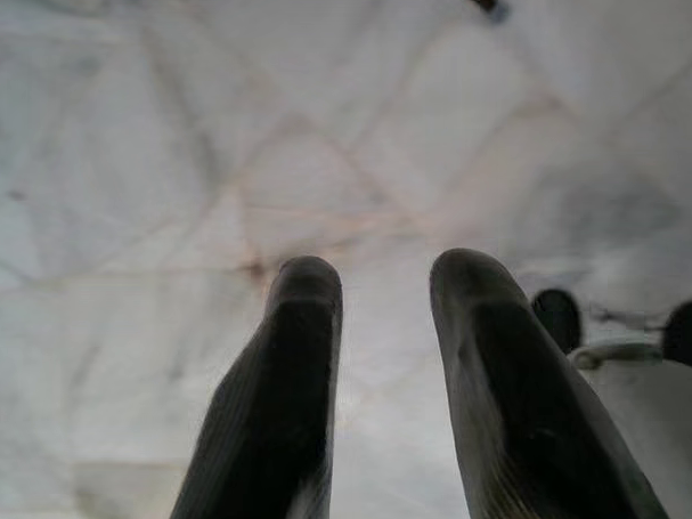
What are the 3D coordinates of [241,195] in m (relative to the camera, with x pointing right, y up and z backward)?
(-0.166, 0.102, -0.742)

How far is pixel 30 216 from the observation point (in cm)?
85.6

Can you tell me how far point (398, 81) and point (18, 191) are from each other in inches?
28.20

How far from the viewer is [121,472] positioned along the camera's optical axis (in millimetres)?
831

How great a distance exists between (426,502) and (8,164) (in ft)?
3.060

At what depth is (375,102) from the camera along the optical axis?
681 mm

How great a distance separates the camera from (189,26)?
31.80 inches

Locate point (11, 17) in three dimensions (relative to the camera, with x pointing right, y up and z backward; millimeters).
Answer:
(-613, 444, -861)

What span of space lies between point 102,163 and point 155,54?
0.215 metres

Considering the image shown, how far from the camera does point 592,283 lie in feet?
2.023

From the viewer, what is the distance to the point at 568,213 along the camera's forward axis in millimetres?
621

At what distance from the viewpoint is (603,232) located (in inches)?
24.09

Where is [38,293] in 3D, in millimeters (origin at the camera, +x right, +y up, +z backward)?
(-561, -62, -855)

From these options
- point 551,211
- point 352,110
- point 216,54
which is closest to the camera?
point 551,211

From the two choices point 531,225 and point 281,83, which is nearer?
point 531,225

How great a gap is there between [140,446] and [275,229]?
18.09 inches

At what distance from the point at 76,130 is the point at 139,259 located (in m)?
0.268

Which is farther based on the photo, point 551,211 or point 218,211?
point 218,211

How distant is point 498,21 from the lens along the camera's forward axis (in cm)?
63.3

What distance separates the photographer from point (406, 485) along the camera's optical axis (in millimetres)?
689

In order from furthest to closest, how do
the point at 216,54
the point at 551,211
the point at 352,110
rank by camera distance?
1. the point at 216,54
2. the point at 352,110
3. the point at 551,211

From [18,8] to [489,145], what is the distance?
0.881 metres
